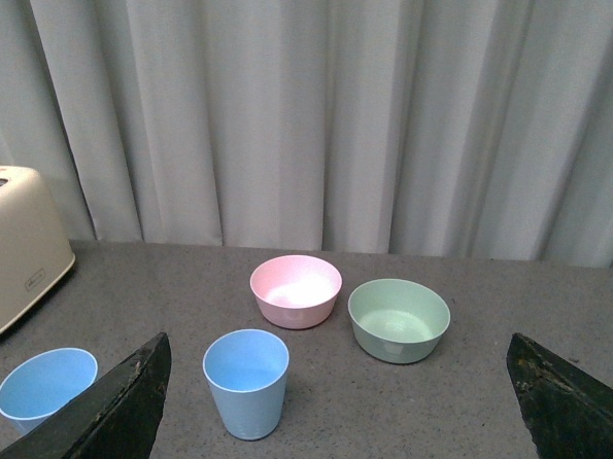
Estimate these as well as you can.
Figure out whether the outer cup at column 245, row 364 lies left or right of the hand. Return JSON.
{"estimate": "left"}

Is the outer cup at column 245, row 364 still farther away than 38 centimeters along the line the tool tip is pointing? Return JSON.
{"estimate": false}

